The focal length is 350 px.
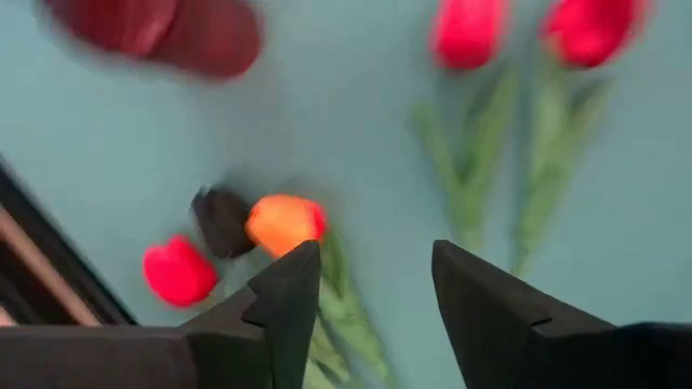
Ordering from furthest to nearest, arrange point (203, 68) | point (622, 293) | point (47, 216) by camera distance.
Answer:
point (47, 216), point (622, 293), point (203, 68)

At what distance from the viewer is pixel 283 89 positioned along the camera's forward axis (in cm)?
21.1

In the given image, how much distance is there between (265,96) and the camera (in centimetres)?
21.3

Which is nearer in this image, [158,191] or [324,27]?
[324,27]

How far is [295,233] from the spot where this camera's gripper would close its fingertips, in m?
0.094

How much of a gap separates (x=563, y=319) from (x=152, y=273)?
0.226 metres

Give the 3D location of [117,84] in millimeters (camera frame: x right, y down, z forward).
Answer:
(-145, -71, 218)

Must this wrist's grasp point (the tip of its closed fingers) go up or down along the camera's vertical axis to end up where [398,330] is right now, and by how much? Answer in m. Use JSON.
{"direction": "down", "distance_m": 0.071}

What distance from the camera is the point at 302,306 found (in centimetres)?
7.9

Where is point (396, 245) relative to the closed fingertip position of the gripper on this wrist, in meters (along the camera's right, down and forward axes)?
(0.021, 0.012, 0.115)

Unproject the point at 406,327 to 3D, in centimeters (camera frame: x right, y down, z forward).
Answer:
(3.9, 8.8, 23.5)

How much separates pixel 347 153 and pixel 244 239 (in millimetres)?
80

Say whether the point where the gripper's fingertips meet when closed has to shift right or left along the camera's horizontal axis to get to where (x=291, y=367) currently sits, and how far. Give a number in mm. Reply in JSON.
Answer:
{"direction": "left", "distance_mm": 22}

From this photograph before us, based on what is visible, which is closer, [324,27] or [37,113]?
[324,27]

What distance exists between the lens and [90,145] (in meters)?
0.227

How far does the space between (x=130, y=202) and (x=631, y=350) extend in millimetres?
266

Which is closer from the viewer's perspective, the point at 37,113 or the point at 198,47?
the point at 198,47

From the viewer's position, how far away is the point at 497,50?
0.194 meters

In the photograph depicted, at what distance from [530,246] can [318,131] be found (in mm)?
149

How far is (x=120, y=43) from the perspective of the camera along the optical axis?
125mm

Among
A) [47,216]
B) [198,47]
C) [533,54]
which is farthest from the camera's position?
[47,216]

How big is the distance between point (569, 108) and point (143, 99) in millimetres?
255

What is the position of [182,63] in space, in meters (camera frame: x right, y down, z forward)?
(-0.072, -0.059, 0.152)

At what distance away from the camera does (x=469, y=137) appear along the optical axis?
20.2cm

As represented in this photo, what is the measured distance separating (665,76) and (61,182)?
1.231ft

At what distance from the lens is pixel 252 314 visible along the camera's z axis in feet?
0.202

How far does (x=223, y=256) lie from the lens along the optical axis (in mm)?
207
